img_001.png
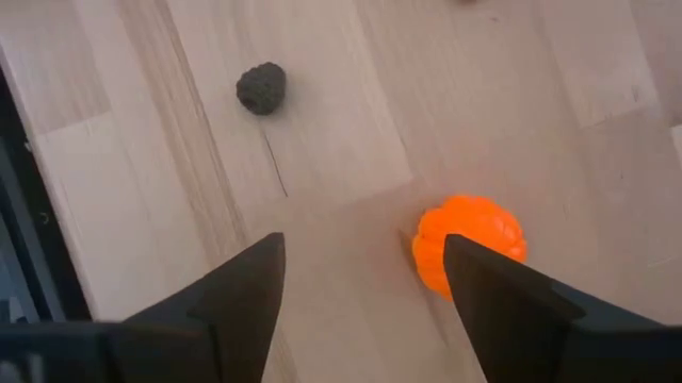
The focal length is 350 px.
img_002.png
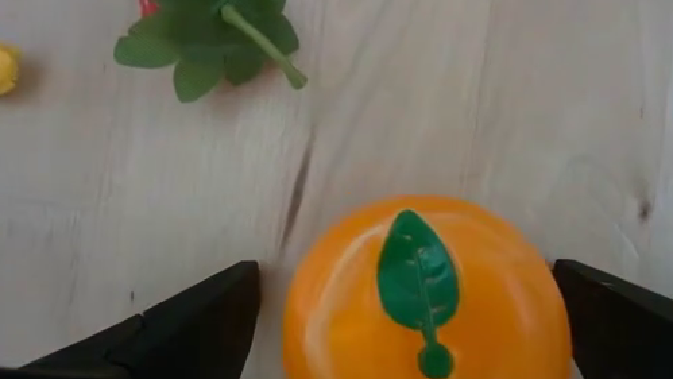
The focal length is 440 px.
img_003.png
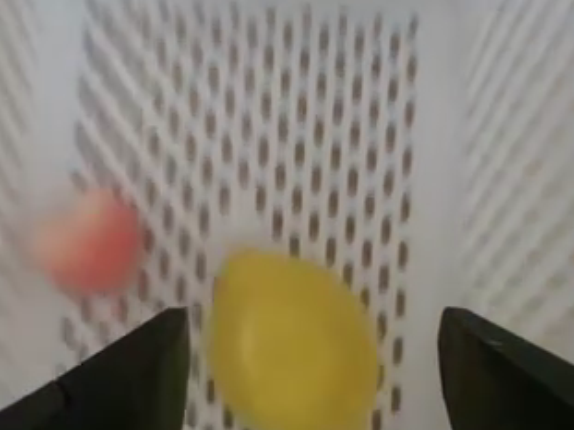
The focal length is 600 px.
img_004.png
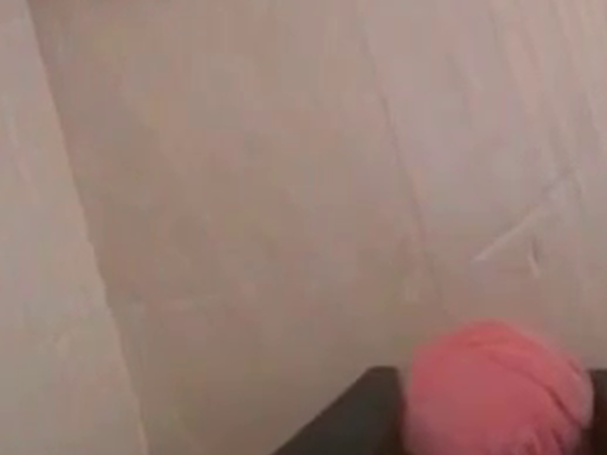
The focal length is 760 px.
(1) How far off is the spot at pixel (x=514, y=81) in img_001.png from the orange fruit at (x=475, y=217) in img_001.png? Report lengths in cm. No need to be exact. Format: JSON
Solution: {"value_cm": 8}
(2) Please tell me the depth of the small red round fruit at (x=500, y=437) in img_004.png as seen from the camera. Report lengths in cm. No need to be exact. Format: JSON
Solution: {"value_cm": 9}
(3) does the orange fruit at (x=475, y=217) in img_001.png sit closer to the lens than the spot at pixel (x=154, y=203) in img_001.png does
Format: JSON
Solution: {"value": true}
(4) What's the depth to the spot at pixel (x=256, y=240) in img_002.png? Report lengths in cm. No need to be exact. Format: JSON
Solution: {"value_cm": 11}
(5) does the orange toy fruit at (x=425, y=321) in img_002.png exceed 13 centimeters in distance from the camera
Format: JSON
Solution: {"value": false}
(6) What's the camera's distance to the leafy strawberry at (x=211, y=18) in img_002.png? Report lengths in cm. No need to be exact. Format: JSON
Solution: {"value_cm": 9}
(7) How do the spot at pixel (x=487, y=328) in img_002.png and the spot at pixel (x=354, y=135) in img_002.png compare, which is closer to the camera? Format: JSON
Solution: {"value": "spot at pixel (x=487, y=328) in img_002.png"}
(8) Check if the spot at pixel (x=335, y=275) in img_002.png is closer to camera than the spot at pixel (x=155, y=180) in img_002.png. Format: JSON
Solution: {"value": true}
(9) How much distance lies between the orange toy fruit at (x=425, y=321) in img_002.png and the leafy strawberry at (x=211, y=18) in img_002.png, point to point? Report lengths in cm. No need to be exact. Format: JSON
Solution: {"value_cm": 7}
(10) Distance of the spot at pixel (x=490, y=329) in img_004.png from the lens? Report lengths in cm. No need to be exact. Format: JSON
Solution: {"value_cm": 10}
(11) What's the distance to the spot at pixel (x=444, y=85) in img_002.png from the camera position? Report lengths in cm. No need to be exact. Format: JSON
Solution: {"value_cm": 11}
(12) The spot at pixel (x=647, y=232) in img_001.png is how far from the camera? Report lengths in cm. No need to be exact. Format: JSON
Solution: {"value_cm": 18}
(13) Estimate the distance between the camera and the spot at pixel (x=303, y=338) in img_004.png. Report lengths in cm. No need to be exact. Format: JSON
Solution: {"value_cm": 11}
